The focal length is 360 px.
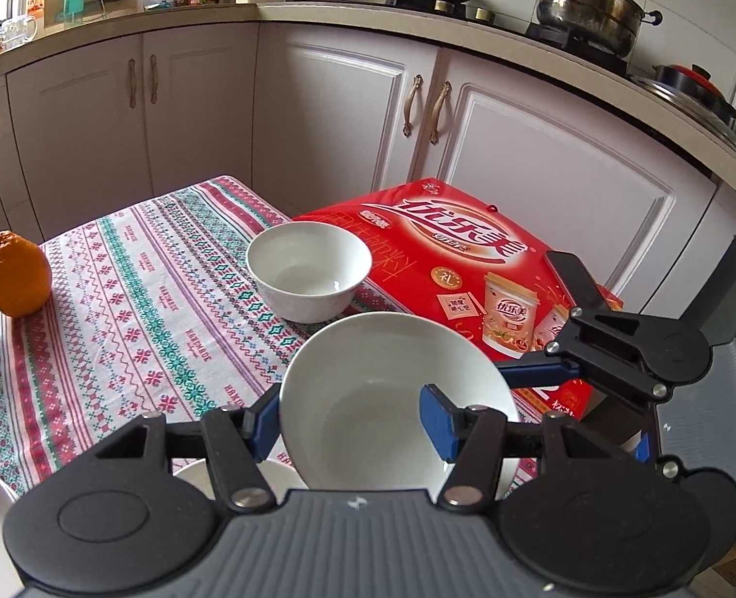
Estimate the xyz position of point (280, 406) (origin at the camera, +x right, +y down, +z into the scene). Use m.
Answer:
(-0.032, 0.040, 0.127)

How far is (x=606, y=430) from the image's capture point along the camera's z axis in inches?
23.47

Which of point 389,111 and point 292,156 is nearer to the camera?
point 389,111

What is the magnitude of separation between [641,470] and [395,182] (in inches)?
32.55

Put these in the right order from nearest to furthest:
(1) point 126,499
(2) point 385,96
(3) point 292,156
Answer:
(1) point 126,499 → (2) point 385,96 → (3) point 292,156

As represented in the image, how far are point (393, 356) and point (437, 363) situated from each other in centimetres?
2.3

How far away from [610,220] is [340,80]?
2.249 feet

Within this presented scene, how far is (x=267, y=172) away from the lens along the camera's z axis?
1.15 m

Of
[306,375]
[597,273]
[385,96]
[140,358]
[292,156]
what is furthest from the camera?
[292,156]

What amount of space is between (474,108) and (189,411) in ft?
2.28

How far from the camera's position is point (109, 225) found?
379 mm

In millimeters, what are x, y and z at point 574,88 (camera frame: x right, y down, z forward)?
(359, -365, 472)

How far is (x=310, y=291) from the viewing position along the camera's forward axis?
1.170ft

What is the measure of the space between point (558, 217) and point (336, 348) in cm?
62.0

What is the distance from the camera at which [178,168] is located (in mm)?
958

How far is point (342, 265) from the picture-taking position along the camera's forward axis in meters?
0.35

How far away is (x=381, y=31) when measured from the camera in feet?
2.08

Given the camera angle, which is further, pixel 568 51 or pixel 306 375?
pixel 568 51

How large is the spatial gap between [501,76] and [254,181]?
0.94 m

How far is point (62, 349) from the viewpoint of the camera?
24.3 centimetres

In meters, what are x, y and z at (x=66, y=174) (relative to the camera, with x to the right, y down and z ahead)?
(-0.793, -0.336, 0.665)

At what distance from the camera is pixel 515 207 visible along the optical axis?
669mm

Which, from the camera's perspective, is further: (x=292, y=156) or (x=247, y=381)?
(x=292, y=156)
